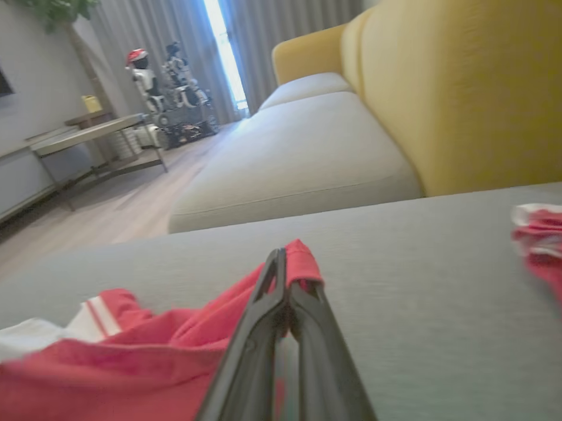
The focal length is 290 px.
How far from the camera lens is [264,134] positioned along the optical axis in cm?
97.5

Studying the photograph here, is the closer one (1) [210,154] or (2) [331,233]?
(2) [331,233]

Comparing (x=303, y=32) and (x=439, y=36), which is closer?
(x=439, y=36)

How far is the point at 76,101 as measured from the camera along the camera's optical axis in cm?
305.3

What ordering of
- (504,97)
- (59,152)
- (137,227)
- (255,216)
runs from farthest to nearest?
(59,152) > (137,227) > (255,216) > (504,97)

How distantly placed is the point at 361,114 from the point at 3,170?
2.43 meters

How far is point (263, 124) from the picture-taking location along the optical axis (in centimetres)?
115.2

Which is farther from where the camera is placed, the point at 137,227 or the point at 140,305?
the point at 137,227

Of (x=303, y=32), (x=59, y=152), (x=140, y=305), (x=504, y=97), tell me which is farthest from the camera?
(x=303, y=32)

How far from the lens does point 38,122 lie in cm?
262.6

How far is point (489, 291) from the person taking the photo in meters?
0.21

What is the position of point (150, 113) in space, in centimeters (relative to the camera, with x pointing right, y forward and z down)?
(-156.1, 355.3, -115.1)

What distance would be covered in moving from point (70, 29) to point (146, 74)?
0.78 m

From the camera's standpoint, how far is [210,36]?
11.369ft

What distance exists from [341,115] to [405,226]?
739mm

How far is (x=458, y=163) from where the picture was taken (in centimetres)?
48.5

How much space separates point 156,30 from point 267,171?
3.70 metres

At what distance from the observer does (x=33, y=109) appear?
260.2cm

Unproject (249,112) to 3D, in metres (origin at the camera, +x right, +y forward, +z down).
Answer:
(-0.409, 3.822, -1.249)

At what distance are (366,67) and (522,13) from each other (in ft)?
3.19

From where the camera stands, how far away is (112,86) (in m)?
3.53

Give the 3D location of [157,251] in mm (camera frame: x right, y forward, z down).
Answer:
(-180, 419, 61)

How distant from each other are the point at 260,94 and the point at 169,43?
117.9 centimetres
